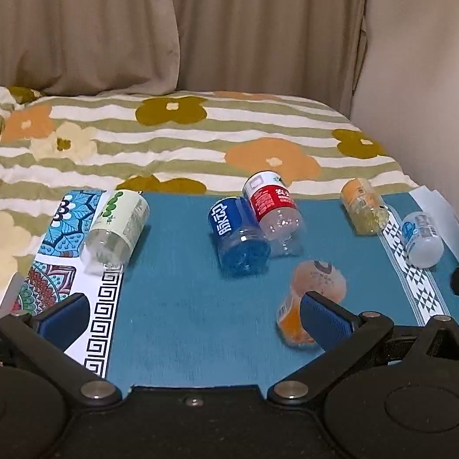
The orange cup at x=318, y=277 is the target. Does the yellow cup at x=364, y=206 need to go farther from the camera or closer to it to reach it? Answer with one word.
closer

in this photo, which way does the green-white cup at x=116, y=226 have to slide to end up at the red cup at x=272, y=206: right or left?
right

Is the green-white cup at x=116, y=226 to the left or right of the blue cup at x=239, y=237 in the image?
left

In the picture, would the red cup at x=272, y=206 be moved right or left to get to the blue cloth at x=193, y=312?
left

In the robot's view, is the green-white cup at x=116, y=226 narrower than 0.03 meters?
No.

How must the pale blue-print cup at x=421, y=239 translate in the camera frame (left/right, up/down, forward/back) to arrive where the green-white cup at x=116, y=226 is? Give it in metres. Positive means right and down and forward.
(-0.425, -0.021, -0.012)

Left or right: which way does the orange cup at x=318, y=277 travel to reach the green-white cup at x=116, y=226 in this shot?
left

If the robot picked up the blue cloth at x=193, y=312, would it need to carry it left or right to reach the yellow cup at x=364, y=206?
right

